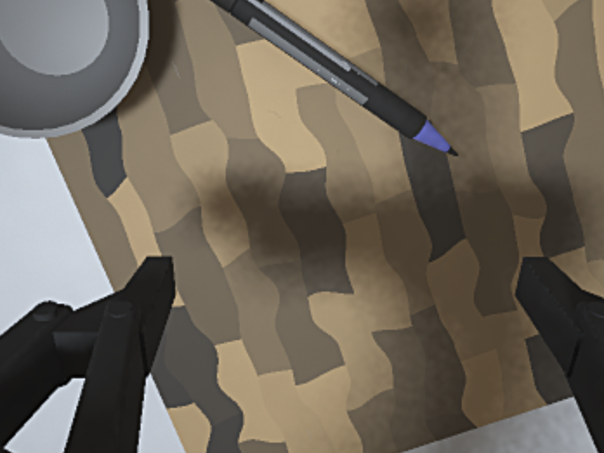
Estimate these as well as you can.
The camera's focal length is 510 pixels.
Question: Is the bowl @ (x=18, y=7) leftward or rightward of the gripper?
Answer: Left, judging by the image.

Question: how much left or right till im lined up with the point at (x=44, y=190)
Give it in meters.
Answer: Close to 0.122 m to the left.

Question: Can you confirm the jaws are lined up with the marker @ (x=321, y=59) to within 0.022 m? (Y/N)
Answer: N

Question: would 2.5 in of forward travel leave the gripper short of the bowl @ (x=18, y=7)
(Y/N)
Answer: Y

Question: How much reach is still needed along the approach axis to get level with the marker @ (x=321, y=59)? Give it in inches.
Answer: Approximately 3.8 in.

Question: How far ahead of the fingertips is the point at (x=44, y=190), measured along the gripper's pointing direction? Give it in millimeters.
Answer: I'd say 94 mm.

